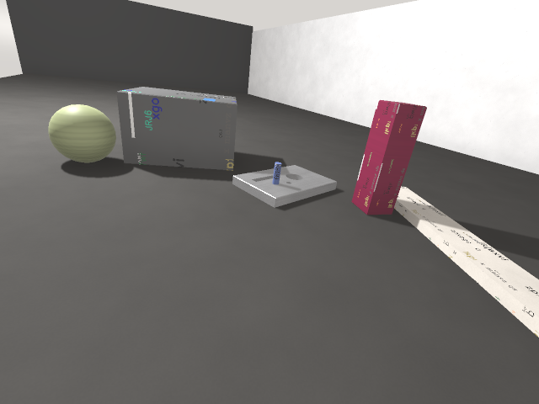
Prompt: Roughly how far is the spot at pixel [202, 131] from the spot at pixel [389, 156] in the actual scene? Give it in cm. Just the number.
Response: 18.6

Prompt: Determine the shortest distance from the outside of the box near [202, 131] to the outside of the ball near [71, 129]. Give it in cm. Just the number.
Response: 0.7

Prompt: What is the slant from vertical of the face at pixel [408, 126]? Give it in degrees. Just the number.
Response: 0

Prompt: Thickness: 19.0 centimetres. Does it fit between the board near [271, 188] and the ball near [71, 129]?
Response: no

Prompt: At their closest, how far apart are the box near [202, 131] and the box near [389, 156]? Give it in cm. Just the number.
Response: 13.5

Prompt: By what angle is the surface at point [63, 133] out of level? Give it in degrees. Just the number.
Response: 78

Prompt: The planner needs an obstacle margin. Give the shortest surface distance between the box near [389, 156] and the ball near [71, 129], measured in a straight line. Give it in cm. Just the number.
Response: 24.6

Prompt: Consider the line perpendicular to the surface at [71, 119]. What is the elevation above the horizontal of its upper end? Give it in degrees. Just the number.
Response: 39

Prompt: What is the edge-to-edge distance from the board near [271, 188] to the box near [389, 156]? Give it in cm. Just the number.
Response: 3.0

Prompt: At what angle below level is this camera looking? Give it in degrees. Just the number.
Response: 24

